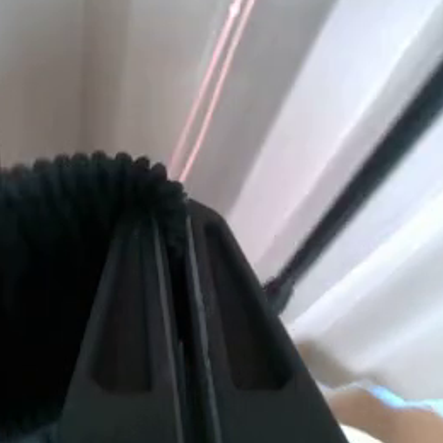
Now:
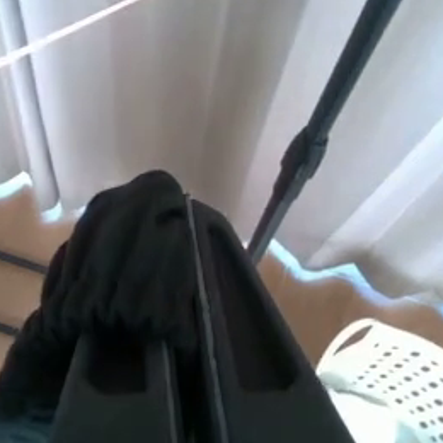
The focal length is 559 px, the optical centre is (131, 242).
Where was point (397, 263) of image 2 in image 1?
[338, 356]
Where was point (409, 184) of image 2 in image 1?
[349, 287]
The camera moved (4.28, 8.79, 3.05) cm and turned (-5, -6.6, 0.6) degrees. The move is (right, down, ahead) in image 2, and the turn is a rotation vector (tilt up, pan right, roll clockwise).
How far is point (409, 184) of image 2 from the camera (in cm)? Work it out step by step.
Match in image 1: (349, 287)
Lens distortion: small
Without the rotation = (349, 287) rotated by (5, 6.6, -0.6) degrees = (426, 236)
Disparity in y = 236 - 184 = 52 px
Pixels from centre = 236 - 242 = -6 px
Depth = (focal length * move down - pixels from centre * move ahead) / disparity = (559 * 8.79 - (-6) * 3.05) / 52 = (4913.61 - (-18.3)) / 52 = 4931.91 / 52 = 94.8 cm
